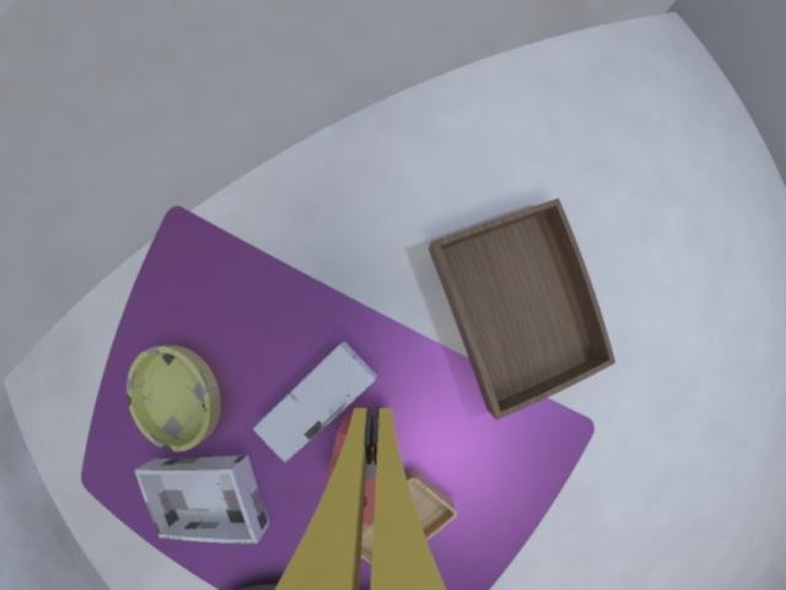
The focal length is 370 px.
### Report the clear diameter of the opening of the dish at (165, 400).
Approx. 82 millimetres.

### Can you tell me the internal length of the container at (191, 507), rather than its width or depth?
Approx. 100 millimetres.

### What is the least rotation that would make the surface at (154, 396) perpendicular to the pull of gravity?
Approx. 0 degrees.

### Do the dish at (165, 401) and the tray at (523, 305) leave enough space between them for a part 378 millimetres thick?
No.

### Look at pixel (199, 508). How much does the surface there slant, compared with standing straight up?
Approx. 90 degrees.

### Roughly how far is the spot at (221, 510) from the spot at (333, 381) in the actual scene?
Approx. 178 millimetres.

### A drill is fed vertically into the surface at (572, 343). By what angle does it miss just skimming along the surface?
Approx. 90 degrees.

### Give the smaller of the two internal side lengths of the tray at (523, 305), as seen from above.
Approx. 98 millimetres.

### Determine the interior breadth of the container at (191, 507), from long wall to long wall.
Approx. 63 millimetres.

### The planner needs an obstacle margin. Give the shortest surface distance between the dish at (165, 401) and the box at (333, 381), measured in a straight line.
Approx. 39 millimetres.

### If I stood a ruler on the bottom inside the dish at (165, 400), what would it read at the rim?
Approx. 19 millimetres.

